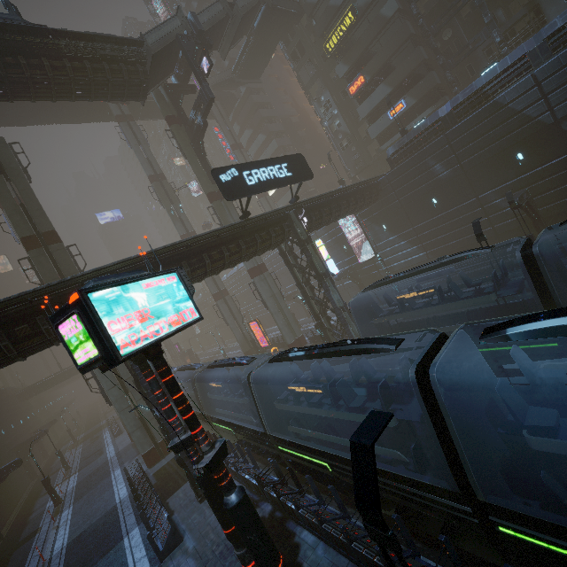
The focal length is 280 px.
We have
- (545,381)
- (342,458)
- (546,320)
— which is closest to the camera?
(546,320)

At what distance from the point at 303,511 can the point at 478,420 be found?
655cm

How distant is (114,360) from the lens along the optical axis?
16.7 ft

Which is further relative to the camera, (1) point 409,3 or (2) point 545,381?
(1) point 409,3

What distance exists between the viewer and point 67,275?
2128 centimetres

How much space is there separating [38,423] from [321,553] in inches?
2716

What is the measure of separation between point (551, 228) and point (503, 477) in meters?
23.6

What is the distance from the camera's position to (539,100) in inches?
766

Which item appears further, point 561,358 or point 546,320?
point 561,358

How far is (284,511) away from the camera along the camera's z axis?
34.1ft

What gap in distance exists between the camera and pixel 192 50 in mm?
25594

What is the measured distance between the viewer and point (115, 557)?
43.3 feet

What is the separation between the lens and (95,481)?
79.7 feet

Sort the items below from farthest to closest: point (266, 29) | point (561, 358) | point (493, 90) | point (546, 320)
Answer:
point (266, 29) > point (493, 90) > point (561, 358) > point (546, 320)

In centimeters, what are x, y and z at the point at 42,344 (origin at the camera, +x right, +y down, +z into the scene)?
(-1045, 263, 1227)

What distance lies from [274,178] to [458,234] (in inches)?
731

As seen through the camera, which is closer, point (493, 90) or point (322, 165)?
point (493, 90)

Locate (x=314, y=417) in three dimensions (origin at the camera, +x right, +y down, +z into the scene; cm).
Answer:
(142, 625, 1320)

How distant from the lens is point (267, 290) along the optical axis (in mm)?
30281

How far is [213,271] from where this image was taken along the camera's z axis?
1759 cm

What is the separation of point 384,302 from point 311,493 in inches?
903

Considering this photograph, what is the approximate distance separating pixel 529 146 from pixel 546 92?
10.8 ft

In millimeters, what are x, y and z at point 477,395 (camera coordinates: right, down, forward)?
(4392, 2531, 6402)
